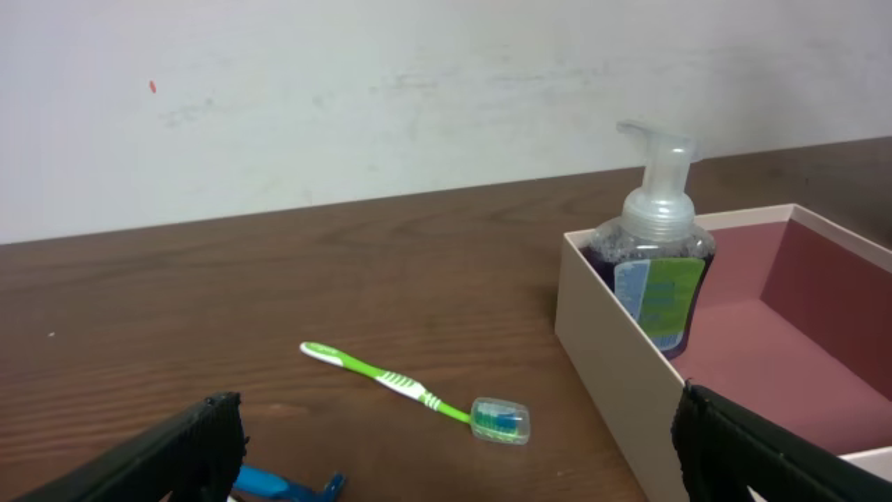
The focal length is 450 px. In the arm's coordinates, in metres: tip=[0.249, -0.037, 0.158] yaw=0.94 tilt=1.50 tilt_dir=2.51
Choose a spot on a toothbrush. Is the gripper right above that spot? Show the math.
Toothbrush: pixel (496, 419)
Spot straight below the gripper: below the picture
Error right in the picture ≈ 0.027 m
Error up in the picture ≈ 0.124 m
Picture right, in the arm's axes = (cos(yaw), sin(yaw)) = (cos(0.94), sin(0.94)) = (0.590, 0.808)
Picture up, in the arm's axes = (-sin(yaw), cos(yaw)) = (-0.808, 0.590)
Move = error right · picture right + error up · picture up = 0.027 · (0.590, 0.808) + 0.124 · (-0.808, 0.590) = (-0.084, 0.095) m
Target = tip + move = (0.249, -0.037) + (-0.084, 0.095) = (0.165, 0.058) m
Distance to move = √((-0.084)² + 0.095²) = 0.127 m
Lined up (within 0.02 m)? 0.127 ≥ 0.02, so no
